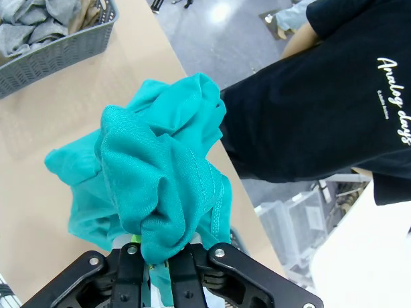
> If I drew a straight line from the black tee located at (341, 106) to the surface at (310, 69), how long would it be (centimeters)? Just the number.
9.6
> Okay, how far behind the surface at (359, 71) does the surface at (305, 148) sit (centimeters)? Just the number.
13.4
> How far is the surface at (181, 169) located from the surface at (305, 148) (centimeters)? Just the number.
42.1
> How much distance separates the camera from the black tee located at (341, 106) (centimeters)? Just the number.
38.6
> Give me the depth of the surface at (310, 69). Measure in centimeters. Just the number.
42.4
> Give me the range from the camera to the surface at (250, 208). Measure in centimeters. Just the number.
58.1
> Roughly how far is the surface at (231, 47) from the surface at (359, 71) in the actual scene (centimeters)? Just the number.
146.7
